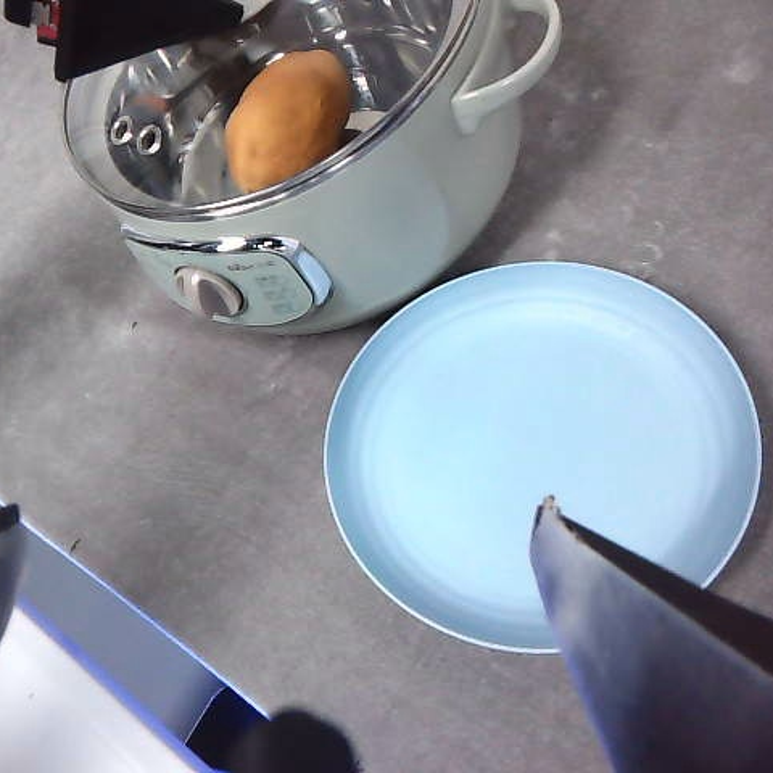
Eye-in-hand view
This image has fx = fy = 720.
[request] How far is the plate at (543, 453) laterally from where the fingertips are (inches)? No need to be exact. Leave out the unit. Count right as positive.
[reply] 5
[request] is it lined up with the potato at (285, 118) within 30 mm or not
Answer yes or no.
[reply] no
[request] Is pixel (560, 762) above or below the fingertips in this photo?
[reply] below
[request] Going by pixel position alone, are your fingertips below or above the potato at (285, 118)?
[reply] below
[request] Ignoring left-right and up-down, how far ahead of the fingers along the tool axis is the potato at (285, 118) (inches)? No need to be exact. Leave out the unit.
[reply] 12
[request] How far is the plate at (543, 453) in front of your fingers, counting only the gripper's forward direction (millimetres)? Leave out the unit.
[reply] 214
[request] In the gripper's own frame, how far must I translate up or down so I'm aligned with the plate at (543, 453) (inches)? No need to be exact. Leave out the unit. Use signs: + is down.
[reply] 4
